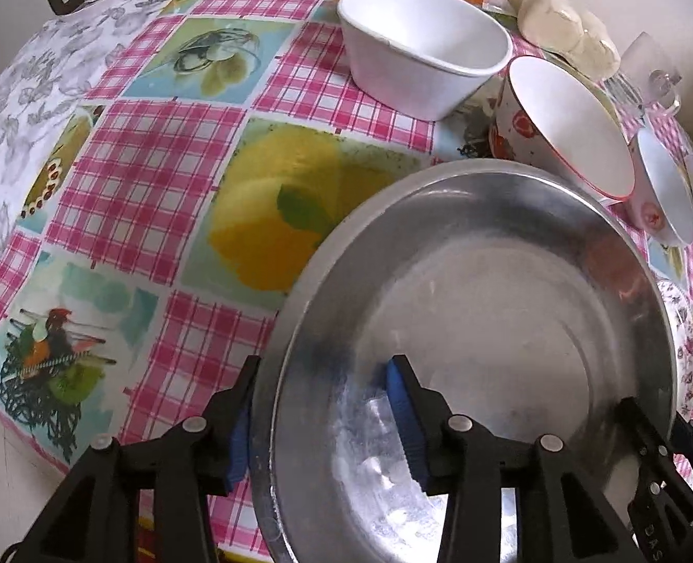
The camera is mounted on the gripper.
(1) Which sits in front relative to the camera, the spot at (186,162) or the large steel plate at (484,341)?
A. the spot at (186,162) B. the large steel plate at (484,341)
Solution: B. the large steel plate at (484,341)
(2) Say whether the spot at (234,279) sits closer to the lens than the spot at (257,482) does.
A. Yes B. No
Solution: B. No
(3) Based on this photo, what's the distance between the spot at (524,177) and the large steel plate at (484,341)?
A. 3.9 centimetres B. 0.9 centimetres C. 1.9 centimetres D. 7.8 centimetres
Solution: D. 7.8 centimetres
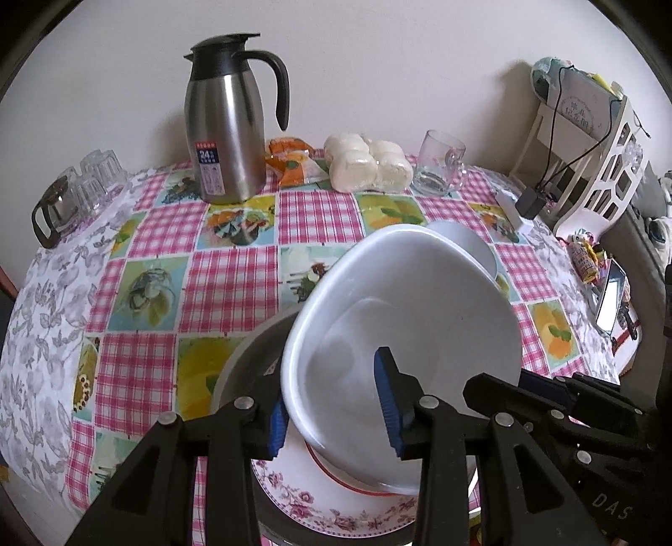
(4) Which sits in front relative to the camera, the orange snack packet at (294,162) or the wider grey plate at (248,357)?
A. the orange snack packet B. the wider grey plate
Solution: B. the wider grey plate
(5) Say whether the large white bowl at (403,328) sits closer to the lens than the small white bowl at (471,244) does.
A. Yes B. No
Solution: A. Yes
(6) Based on this photo, what's the distance between the wider grey plate at (248,357) and the large white bowl at (403,328)?
A. 12.4 centimetres B. 24.0 centimetres
Solution: A. 12.4 centimetres
